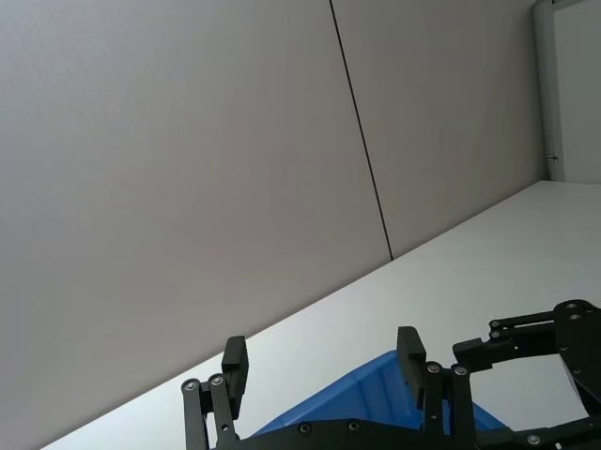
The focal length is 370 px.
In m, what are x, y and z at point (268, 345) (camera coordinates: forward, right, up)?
(0.525, -0.048, -0.180)

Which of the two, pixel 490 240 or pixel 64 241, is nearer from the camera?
pixel 64 241

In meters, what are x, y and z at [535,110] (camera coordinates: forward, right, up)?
(0.765, 0.487, 0.228)

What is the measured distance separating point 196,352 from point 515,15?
0.823 m

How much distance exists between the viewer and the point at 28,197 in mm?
416

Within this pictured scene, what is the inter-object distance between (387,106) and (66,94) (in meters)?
0.455

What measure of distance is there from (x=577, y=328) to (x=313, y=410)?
0.666 ft

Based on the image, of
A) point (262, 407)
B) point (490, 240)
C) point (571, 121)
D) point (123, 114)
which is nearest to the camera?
point (262, 407)

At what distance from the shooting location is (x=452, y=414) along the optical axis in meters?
0.140

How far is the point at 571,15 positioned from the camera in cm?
65.2

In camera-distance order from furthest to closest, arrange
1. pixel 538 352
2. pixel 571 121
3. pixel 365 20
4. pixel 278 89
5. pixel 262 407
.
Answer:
1. pixel 571 121
2. pixel 365 20
3. pixel 278 89
4. pixel 262 407
5. pixel 538 352

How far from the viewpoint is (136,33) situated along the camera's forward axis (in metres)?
0.440

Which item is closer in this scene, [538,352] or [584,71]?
[538,352]

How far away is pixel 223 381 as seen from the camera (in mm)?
151

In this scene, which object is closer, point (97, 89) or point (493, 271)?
point (97, 89)

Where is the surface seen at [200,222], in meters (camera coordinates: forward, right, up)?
(0.506, -0.139, -0.005)

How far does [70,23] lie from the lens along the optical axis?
0.410m

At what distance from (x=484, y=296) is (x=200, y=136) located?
0.434 metres

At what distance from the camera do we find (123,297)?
474 millimetres

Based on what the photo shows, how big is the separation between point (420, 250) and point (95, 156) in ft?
1.729

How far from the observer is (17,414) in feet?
1.437

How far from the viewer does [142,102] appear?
1.487 feet

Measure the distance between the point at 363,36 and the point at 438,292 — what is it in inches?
16.01
